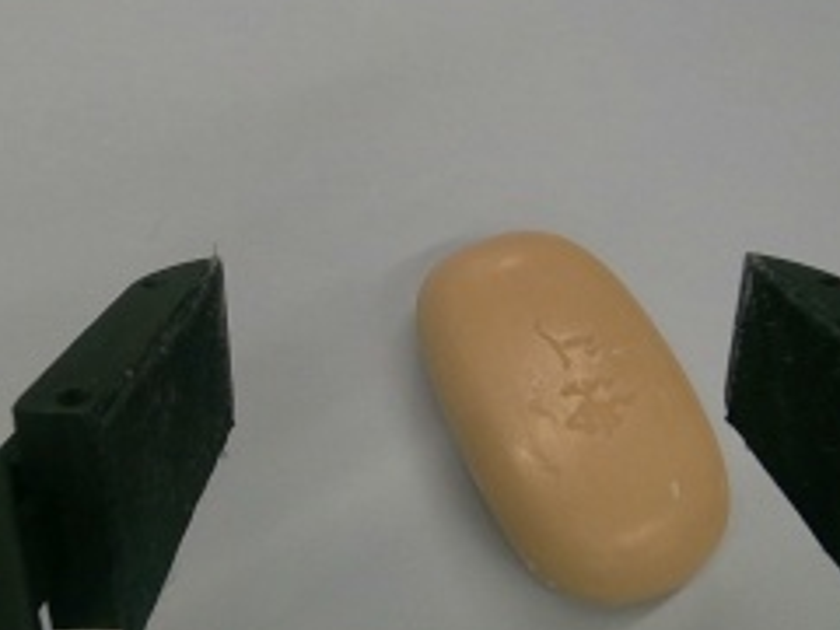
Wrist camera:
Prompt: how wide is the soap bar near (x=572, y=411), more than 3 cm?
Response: Yes.

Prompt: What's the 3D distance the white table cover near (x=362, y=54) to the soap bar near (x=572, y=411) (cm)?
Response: They're about 14.3 cm apart.

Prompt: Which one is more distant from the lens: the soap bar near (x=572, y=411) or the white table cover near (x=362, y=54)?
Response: I'd go with the white table cover.

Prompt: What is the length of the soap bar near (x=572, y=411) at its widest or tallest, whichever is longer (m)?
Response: That's around 0.090 m.

